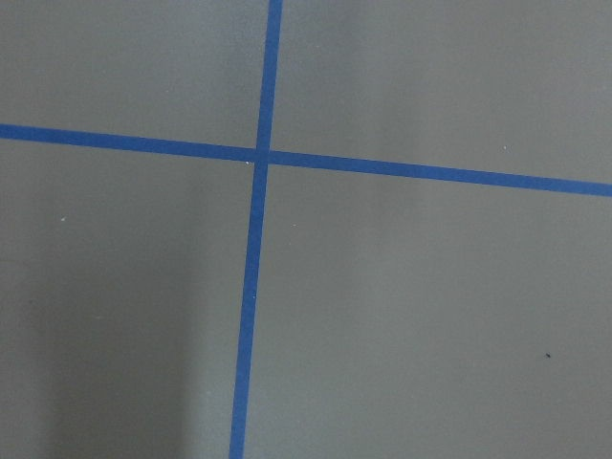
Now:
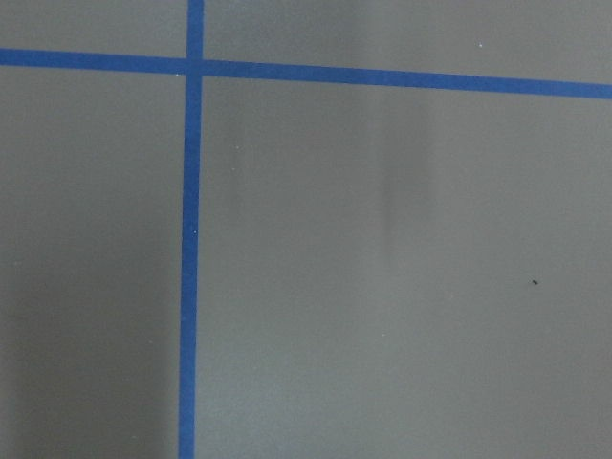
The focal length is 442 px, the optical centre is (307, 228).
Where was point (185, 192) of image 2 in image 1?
[246, 261]
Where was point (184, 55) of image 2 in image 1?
[253, 146]
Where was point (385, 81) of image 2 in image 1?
[421, 175]
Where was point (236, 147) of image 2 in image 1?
[292, 225]
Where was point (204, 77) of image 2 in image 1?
[269, 166]
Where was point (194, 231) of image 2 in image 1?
[252, 295]
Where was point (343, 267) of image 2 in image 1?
[378, 332]
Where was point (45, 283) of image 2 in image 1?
[122, 334]
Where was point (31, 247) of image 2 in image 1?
[112, 302]
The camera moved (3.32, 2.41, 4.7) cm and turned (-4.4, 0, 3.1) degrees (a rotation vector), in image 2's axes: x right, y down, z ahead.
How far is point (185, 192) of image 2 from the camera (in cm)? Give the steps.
In image 1: (246, 261)
Lens distortion: small
Without the rotation = (246, 261) rotated by (4.4, 0, -3.1) degrees = (247, 230)
Shift in x = 247 - 185 = 62 px
Pixels from centre = 247 - 307 = -60 px
Depth = (focal length * move right - pixels from centre * move ahead) / shift = (442 * 3.32 - (-60) * 4.7) / 62 = (1467.44 - (-282)) / 62 = 1749.44 / 62 = 28.2 cm
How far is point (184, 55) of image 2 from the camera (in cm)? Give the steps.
In image 1: (253, 146)
Lens distortion: small
Without the rotation = (253, 146) rotated by (4.4, 0, -3.1) degrees = (247, 113)
Shift in x = 247 - 184 = 63 px
Pixels from centre = 247 - 307 = -60 px
Depth = (focal length * move right - pixels from centre * move ahead) / shift = (442 * 3.32 - (-60) * 4.7) / 63 = (1467.44 - (-282)) / 63 = 1749.44 / 63 = 27.8 cm
